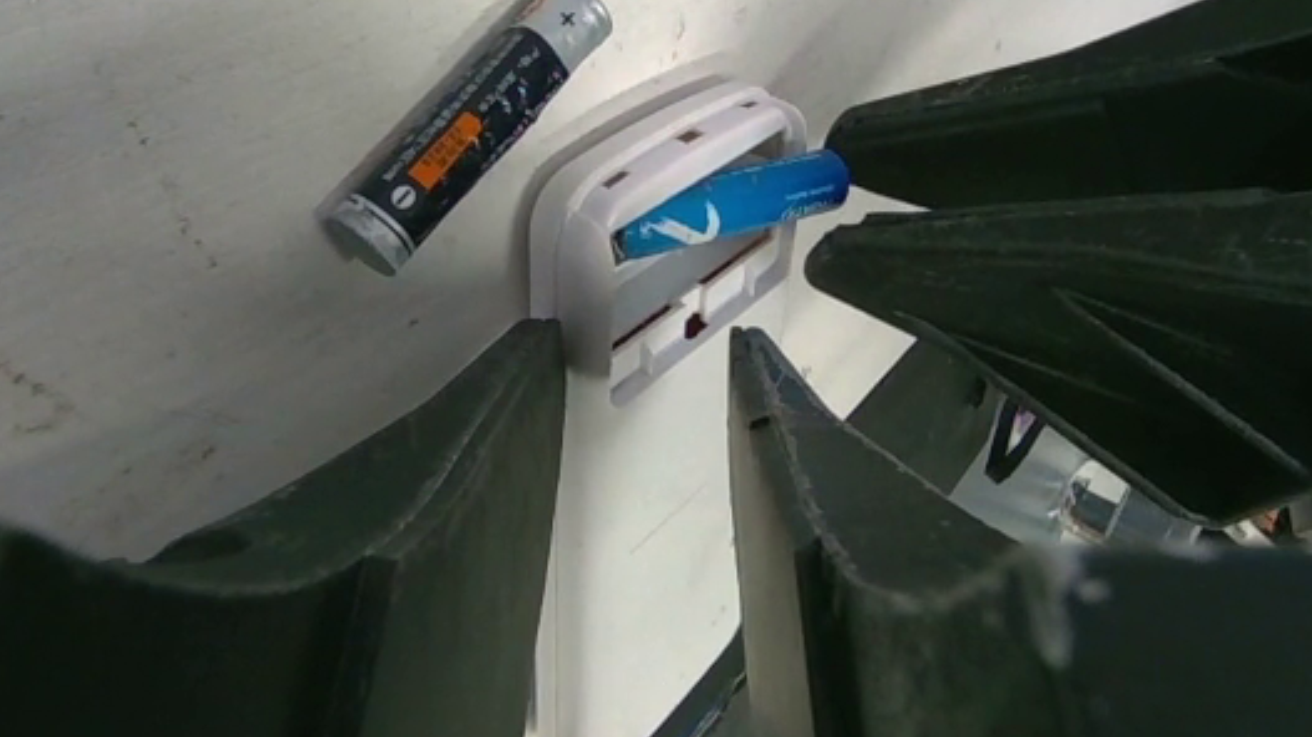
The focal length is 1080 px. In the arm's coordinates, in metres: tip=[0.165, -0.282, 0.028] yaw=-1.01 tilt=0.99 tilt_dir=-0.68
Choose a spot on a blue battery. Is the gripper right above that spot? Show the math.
Blue battery: at (743, 200)
Spot straight below the gripper: (608, 324)
Error right in the picture ≈ 0.026 m
Error up in the picture ≈ 0.008 m
Picture right, in the arm's axes = (cos(yaw), sin(yaw)) = (cos(-1.01), sin(-1.01)) = (0.532, -0.847)
Picture up, in the arm's axes = (-sin(yaw), cos(yaw)) = (0.847, 0.532)
Move = error right * picture right + error up * picture up = 0.026 * (0.532, -0.847) + 0.008 * (0.847, 0.532) = (0.021, -0.018) m
New position = tip + move = (0.165, -0.282) + (0.021, -0.018) = (0.186, -0.300) m
Distance to move = sqrt(0.021^2 + (-0.018)^2) = 0.028 m
Lined up (within 0.02 m)? 0.028 >= 0.02, so no
